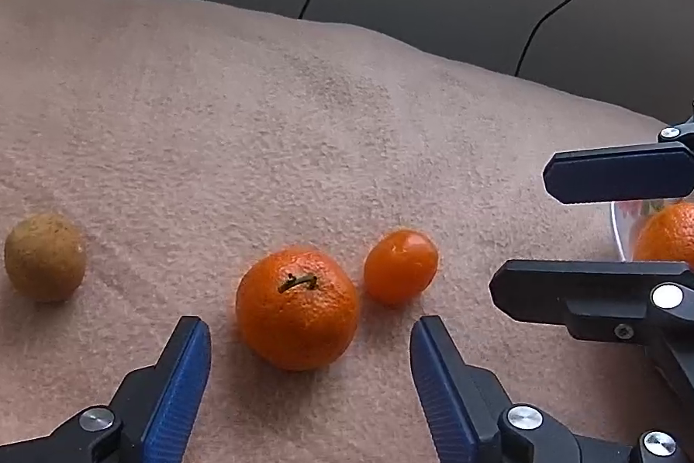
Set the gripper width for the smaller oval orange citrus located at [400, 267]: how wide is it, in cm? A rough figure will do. 3 cm
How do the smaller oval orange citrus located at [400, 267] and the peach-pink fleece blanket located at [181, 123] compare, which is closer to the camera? the smaller oval orange citrus
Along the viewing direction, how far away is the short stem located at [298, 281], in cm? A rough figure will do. 13 cm
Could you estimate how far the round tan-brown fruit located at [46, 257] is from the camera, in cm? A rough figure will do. 12 cm
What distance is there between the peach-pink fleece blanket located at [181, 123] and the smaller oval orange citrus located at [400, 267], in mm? 112 mm
